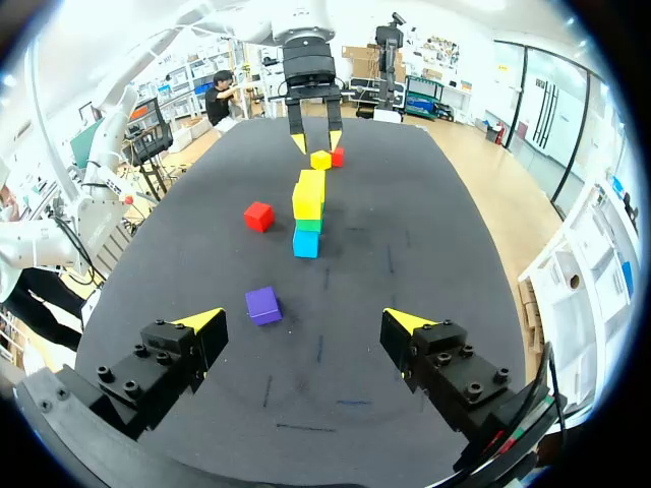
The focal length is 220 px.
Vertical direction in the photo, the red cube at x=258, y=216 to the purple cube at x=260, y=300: down.
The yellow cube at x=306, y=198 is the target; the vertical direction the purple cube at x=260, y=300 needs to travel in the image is up.
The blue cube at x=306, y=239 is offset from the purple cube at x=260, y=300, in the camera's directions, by 1.8 in right, 2.5 in up and 2.2 in forward.
